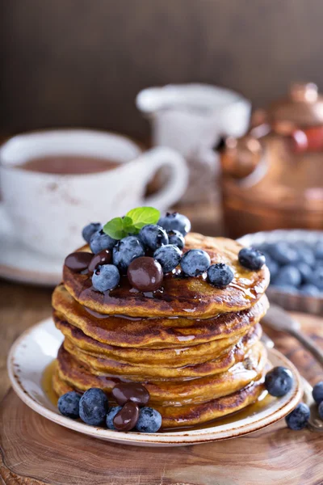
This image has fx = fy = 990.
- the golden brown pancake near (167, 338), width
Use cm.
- 9.6 cm.
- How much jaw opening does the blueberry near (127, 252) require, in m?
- 0.018 m.
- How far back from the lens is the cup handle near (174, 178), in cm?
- 75.4 cm.
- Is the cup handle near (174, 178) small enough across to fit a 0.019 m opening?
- No.
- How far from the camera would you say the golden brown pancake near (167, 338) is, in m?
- 0.472 m.
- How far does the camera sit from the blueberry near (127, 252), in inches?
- 19.0 in.
